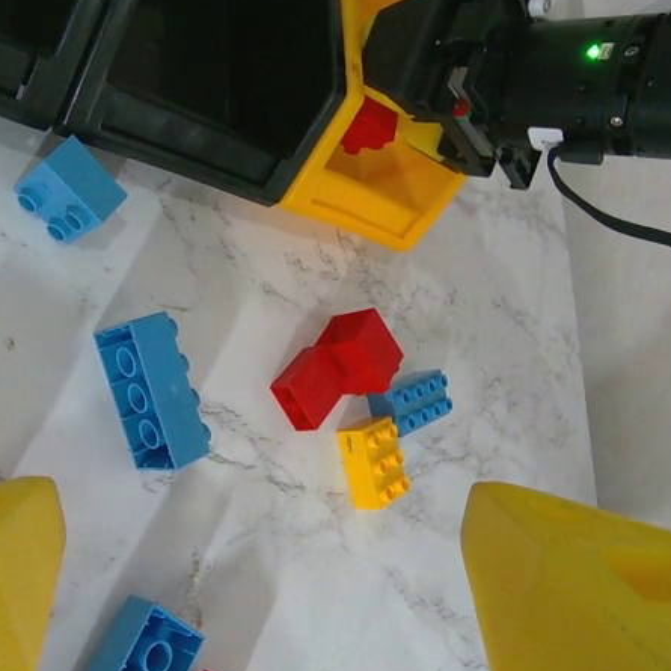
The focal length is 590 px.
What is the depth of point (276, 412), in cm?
32.3
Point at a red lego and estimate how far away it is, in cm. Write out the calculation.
Location: (368, 355)
Opposite edges: (341, 315), (384, 391)
Size in pixels = sqrt((384 - 341)**2 + (391 - 315)**2) = 87 px
Physical size ~ 5.2 cm
Depth = focal length * physical size / size in pixels = 590 * 5.2 / 87 = 35.3 cm
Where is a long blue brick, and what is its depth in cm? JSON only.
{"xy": [150, 649], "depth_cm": 23.4}
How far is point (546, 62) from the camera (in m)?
0.249
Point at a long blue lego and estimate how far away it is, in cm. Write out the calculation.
Location: (147, 370)
Opposite edges: (132, 322), (177, 467)
Size in pixels = sqrt((177 - 132)**2 + (467 - 322)**2) = 152 px
Physical size ~ 6.1 cm
Depth = focal length * physical size / size in pixels = 590 * 6.1 / 152 = 23.7 cm
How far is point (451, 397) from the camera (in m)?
0.450
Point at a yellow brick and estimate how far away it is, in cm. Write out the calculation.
Location: (371, 453)
Opposite edges: (364, 423), (384, 506)
Size in pixels = sqrt((384 - 364)**2 + (506 - 423)**2) = 85 px
Physical size ~ 5.0 cm
Depth = focal length * physical size / size in pixels = 590 * 5.0 / 85 = 34.7 cm
